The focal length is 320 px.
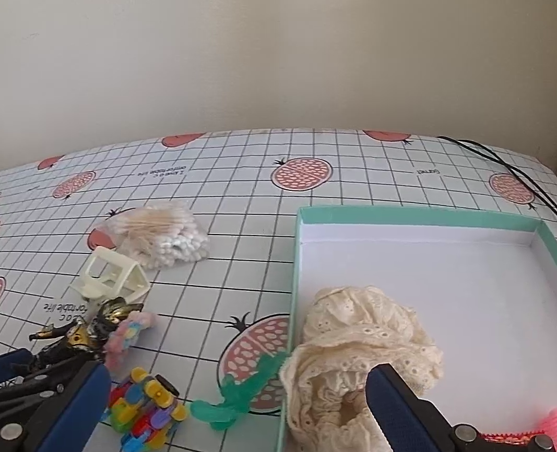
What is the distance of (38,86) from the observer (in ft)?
1.550

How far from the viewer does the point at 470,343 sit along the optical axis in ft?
0.562

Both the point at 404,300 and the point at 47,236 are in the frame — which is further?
the point at 47,236

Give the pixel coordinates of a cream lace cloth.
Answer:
[360,373]

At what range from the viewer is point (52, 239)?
0.983 feet

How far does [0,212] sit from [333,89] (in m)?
0.566

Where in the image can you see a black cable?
[543,196]

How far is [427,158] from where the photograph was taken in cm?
35.8

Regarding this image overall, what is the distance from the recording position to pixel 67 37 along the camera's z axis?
41.2 cm

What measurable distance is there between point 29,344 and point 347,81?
497 mm

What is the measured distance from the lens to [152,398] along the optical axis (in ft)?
0.428

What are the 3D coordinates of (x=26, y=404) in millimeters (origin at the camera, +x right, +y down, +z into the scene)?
(-103, 71, 86)

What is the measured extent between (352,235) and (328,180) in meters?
0.098

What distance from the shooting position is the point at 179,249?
0.239m

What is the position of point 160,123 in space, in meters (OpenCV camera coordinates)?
(-0.197, -0.184, 0.512)

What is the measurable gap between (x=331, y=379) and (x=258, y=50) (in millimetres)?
442

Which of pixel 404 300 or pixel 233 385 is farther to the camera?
pixel 404 300

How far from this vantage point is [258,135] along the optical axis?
42.6 cm

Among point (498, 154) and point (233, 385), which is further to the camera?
point (498, 154)
